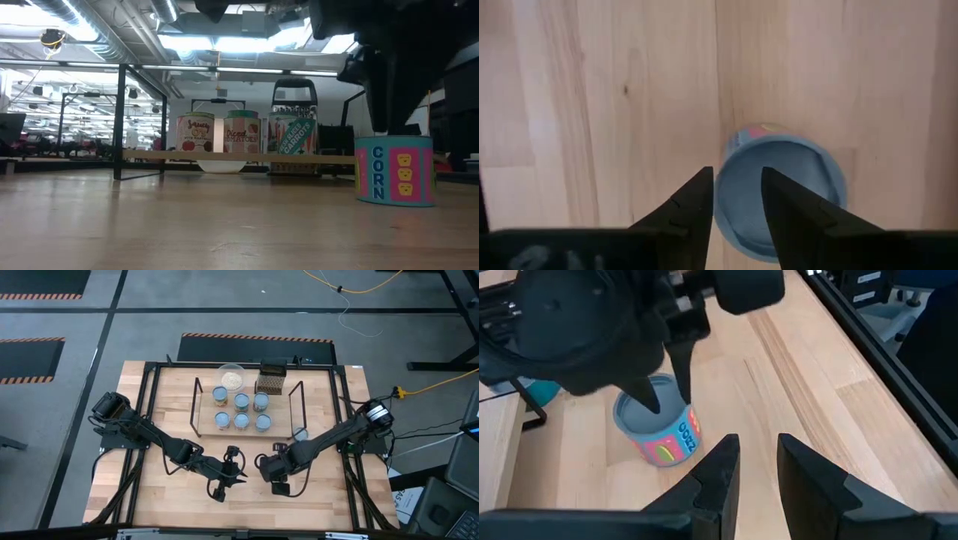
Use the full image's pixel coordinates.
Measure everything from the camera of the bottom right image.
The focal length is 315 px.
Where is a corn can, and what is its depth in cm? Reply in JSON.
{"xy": [661, 423], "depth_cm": 26.6}
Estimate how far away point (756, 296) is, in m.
0.188
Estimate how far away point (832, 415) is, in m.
0.298
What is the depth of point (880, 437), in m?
0.279
